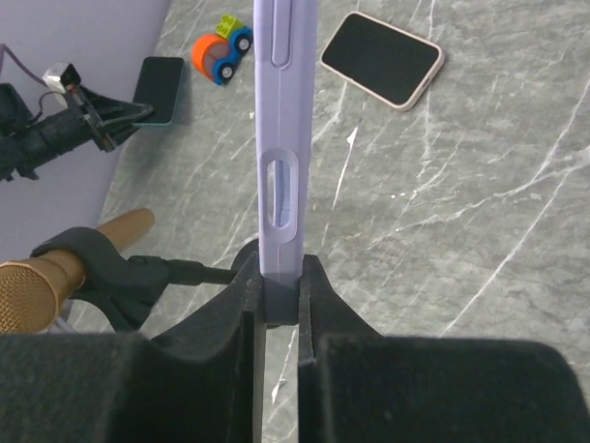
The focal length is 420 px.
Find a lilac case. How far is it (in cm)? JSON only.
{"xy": [284, 31], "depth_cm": 8.8}
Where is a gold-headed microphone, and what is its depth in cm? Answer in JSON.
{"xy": [12, 305], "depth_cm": 24.3}
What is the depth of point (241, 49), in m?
0.627
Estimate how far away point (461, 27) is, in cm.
43.3
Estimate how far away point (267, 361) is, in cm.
48.8
